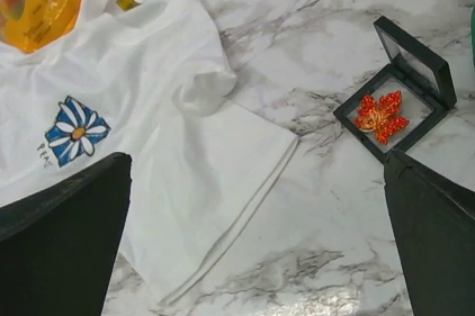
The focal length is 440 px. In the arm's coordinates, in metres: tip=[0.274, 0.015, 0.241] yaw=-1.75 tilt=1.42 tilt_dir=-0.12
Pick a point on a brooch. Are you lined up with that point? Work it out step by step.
Brooch: pixel (381, 114)
Going straight down, the gripper lands at: (388, 274)
Gap right in the picture ≈ 0.015 m
Gap up in the picture ≈ 0.126 m
Picture right, in the arm's axes = (cos(yaw), sin(yaw)) = (cos(-1.75), sin(-1.75)) = (-0.178, -0.984)
Picture up, in the arm's axes = (-sin(yaw), cos(yaw)) = (0.984, -0.178)
Move = gap right × picture right + gap up × picture up = 0.015 × (-0.178, -0.984) + 0.126 × (0.984, -0.178) = (0.121, -0.037) m
Target = tip + move = (0.274, 0.015) + (0.121, -0.037) = (0.395, -0.022) m
Length of the move = √(0.121² + (-0.037)²) = 0.127 m
Lined up (within 0.02 m)? 0.127 ≥ 0.02, so no
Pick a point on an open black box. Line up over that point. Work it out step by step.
Open black box: pixel (422, 63)
Going straight down, the gripper lands at: (388, 274)
Gap right in the picture ≈ 0.057 m
Gap up in the picture ≈ 0.129 m
Picture right, in the arm's axes = (cos(yaw), sin(yaw)) = (cos(-1.75), sin(-1.75)) = (-0.178, -0.984)
Picture up, in the arm's axes = (-sin(yaw), cos(yaw)) = (0.984, -0.178)
Move = gap right × picture right + gap up × picture up = 0.057 × (-0.178, -0.984) + 0.129 × (0.984, -0.178) = (0.117, -0.079) m
Target = tip + move = (0.274, 0.015) + (0.117, -0.079) = (0.391, -0.064) m
Length of the move = √(0.117² + (-0.079)²) = 0.141 m
Already lined up (within 0.02 m)? 0.141 ≥ 0.02, so no
